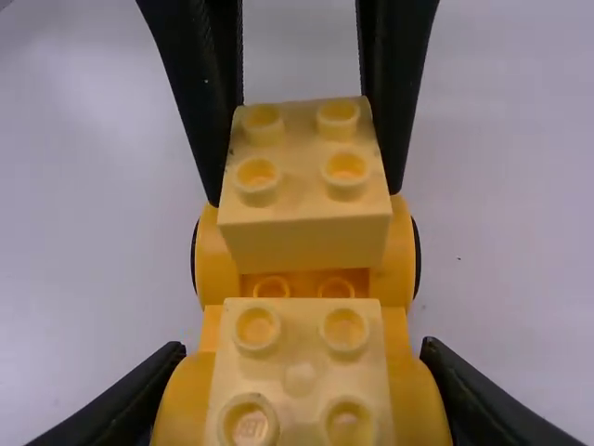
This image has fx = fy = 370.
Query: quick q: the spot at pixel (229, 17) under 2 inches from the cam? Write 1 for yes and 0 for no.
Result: 0
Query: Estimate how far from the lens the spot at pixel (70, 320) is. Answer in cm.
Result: ~11.7 centimeters
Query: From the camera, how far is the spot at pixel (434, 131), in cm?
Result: ~15.7 centimeters
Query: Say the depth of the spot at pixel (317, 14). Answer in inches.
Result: ~8.9 inches
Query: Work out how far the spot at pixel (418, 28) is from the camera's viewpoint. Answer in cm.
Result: ~6.5 centimeters
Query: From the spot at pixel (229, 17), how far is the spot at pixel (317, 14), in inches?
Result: ~5.9 inches
